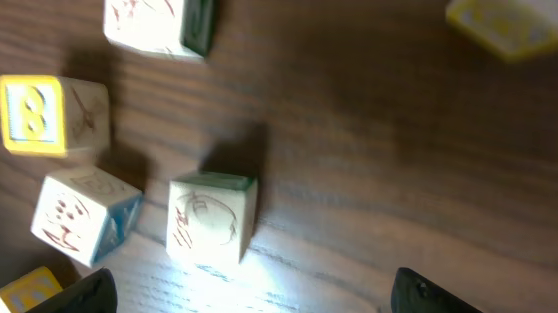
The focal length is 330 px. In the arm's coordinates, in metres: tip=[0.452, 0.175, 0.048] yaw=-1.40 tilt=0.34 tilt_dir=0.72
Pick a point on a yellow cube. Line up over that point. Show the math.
Yellow cube: pixel (55, 106)
Going straight down, the gripper lands at: (272, 237)
Error right in the picture ≈ -0.082 m
Error up in the picture ≈ 0.058 m
Picture right, in the arm's axes = (cos(yaw), sin(yaw)) = (cos(-1.40), sin(-1.40)) = (0.170, -0.985)
Picture up, in the arm's axes = (-sin(yaw), cos(yaw)) = (0.985, 0.170)
Move = error right * picture right + error up * picture up = -0.082 * (0.170, -0.985) + 0.058 * (0.985, 0.170) = (0.043, 0.091) m
Target = tip + move = (0.452, 0.175) + (0.043, 0.091) = (0.495, 0.266) m
Distance to move = sqrt(0.043^2 + 0.091^2) = 0.101 m
Already lined up (within 0.02 m)? 0.101 >= 0.02, so no
